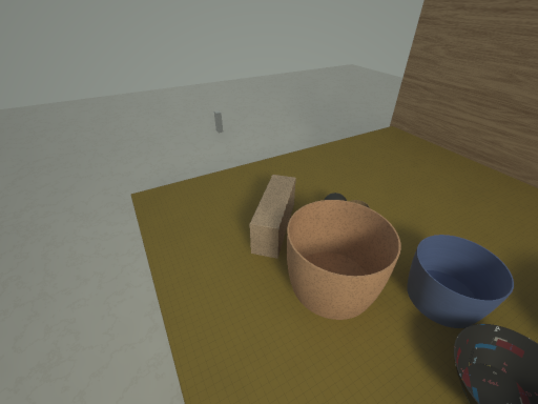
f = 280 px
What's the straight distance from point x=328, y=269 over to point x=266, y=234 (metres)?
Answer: ~0.14m
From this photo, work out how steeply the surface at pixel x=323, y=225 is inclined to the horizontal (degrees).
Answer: ~86°
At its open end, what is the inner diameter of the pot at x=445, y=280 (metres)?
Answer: ~0.13m
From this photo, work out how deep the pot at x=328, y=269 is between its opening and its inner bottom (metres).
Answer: ~0.12m
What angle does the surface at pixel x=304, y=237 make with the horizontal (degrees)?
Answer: ~84°
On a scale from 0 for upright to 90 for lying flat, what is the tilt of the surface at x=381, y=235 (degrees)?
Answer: ~2°
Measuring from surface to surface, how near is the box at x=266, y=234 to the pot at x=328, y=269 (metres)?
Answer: ~0.03m
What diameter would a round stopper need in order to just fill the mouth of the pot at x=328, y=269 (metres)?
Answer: ~0.16m
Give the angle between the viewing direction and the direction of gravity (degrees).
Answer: ~53°
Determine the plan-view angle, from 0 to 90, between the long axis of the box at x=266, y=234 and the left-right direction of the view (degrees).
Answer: ~76°
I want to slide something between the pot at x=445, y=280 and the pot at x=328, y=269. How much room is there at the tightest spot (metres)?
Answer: ~0.04m
